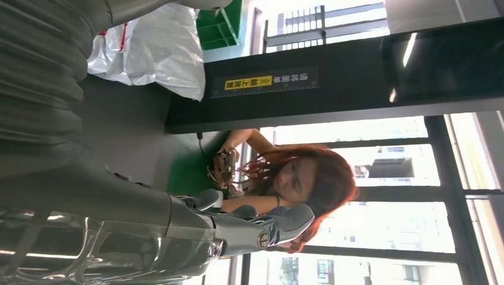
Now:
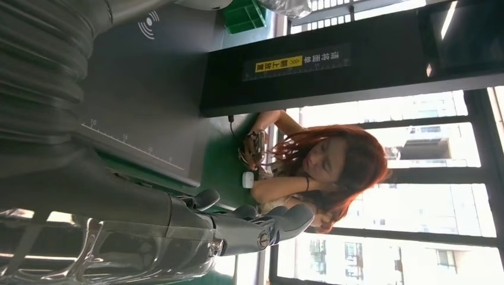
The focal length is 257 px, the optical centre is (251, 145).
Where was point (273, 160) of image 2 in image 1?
[245, 178]
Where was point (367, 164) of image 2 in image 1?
[335, 184]
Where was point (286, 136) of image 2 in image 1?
[258, 154]
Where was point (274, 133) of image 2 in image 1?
[246, 151]
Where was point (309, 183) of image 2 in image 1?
[279, 203]
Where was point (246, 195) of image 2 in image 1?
hidden
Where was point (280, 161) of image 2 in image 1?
[252, 180]
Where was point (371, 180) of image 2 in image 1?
[340, 199]
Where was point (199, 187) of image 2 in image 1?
hidden
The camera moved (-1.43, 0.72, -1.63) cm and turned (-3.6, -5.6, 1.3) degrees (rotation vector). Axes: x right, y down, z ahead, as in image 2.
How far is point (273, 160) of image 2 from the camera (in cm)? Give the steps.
In image 1: (245, 178)
Lens distortion: small
Without the rotation = (245, 178) rotated by (3.6, 5.6, -1.3) degrees = (271, 162)
Disparity in x = 271 - 273 = -2 px, too small to triangulate
Estimated depth: about 95.8 cm
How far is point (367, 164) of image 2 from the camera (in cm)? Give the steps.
In image 1: (335, 184)
Lens distortion: small
Without the rotation = (335, 184) rotated by (3.6, 5.6, -1.3) degrees = (364, 167)
Disparity in x = 364 - 367 = -3 px, too small to triangulate
Estimated depth: about 76.9 cm
